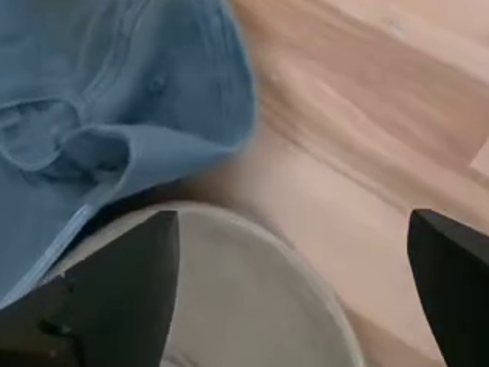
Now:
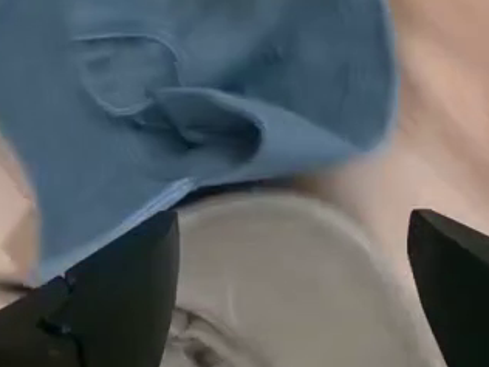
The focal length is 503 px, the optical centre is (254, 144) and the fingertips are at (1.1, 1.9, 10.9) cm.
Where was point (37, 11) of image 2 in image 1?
out of view
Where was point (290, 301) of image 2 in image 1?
[213, 305]
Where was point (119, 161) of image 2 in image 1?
[37, 210]
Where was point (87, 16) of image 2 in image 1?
out of view
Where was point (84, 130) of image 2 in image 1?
[4, 192]
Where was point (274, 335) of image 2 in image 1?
[208, 344]
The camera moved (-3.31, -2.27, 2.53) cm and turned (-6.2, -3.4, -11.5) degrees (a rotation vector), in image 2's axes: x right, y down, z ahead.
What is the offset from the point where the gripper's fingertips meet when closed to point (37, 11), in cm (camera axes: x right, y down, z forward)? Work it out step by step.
Same point in image 1: out of view, so can't triangulate
Depth ≈ 25.2 cm
Right of the camera = (x - centre x) × depth / focal length = (37 - 254) × 25.2 / 503 = -10.9 cm
Down from the camera = (y - centre y) × depth / focal length = (11 - 144) × 25.2 / 503 = -6.7 cm
Offset = (right, down, depth) - fingertips = (-10.9, -6.7, 25.2) - (1.1, 1.9, 10.9) = (-12.0, -8.6, 14.3) cm
Between the fingers? no
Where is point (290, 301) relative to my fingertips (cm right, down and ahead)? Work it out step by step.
Same point in image 1: (213, 305)
Lens distortion: small
With the camera's turn undone = (213, 305) rotated by (6.2, 3.4, 11.5) degrees = (219, 239)
Shift in x = 219 - 290 = -71 px
Pixels from centre = 219 - 254 = -35 px
Depth = (focal length × move right - pixels from centre × move ahead) / shift = (503 × (-3.31) - (-35) × 2.53) / (-71) = (-1664.93 - (-88.55)) / (-71) = -1576.38 / (-71) = 22.2 cm
Right of the camera = (x - centre x) × depth / focal length = (290 - 254) × 22.2 / 503 = 1.6 cm
Down from the camera = (y - centre y) × depth / focal length = (301 - 144) × 22.2 / 503 = 6.9 cm
Offset = (right, down, depth) - fingertips = (1.6, 6.9, 22.2) - (1.1, 1.9, 10.9) = (0.5, 5.0, 11.3) cm
Between the fingers? no
